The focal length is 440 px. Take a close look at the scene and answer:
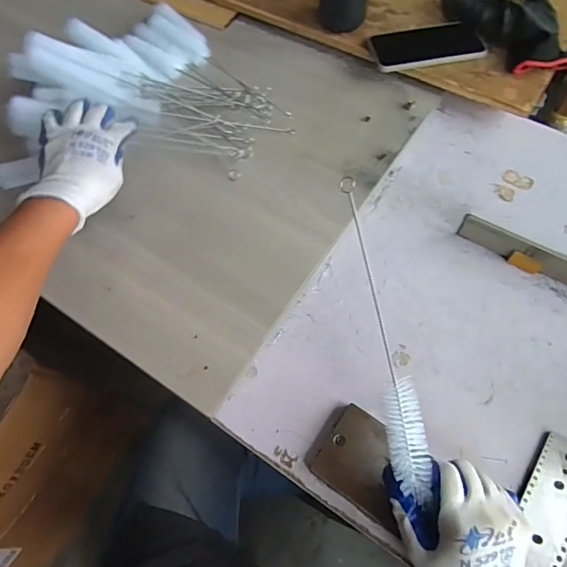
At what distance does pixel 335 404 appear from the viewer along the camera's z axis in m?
0.474

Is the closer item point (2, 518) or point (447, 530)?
point (447, 530)

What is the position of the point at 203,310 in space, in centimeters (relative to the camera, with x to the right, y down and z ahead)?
(-9.4, 3.2, 52.1)

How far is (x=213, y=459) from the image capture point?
20.67 inches

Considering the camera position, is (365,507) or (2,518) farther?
(2,518)

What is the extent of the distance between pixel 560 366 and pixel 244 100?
531 millimetres

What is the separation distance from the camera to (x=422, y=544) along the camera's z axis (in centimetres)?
35.3

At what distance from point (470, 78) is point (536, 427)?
47.6 cm

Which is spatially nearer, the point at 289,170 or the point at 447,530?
the point at 447,530

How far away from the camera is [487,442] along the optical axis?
454 millimetres

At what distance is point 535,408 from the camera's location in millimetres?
466

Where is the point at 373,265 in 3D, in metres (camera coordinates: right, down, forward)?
(0.111, -0.022, 0.548)

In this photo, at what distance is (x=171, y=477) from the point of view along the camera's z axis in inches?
20.13

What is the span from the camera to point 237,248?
0.564 metres

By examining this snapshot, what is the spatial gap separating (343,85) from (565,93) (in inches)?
34.72

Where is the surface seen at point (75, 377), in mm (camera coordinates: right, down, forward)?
(-380, 172, 812)

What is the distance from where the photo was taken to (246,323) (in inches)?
20.17

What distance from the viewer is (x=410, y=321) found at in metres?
0.517

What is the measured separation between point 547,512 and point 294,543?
2.416 ft

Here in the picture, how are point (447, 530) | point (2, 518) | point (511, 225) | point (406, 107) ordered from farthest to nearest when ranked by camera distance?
1. point (2, 518)
2. point (406, 107)
3. point (511, 225)
4. point (447, 530)

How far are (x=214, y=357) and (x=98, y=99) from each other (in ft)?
1.267

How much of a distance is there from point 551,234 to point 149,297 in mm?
507

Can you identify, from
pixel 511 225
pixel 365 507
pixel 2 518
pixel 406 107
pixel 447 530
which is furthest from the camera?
pixel 2 518
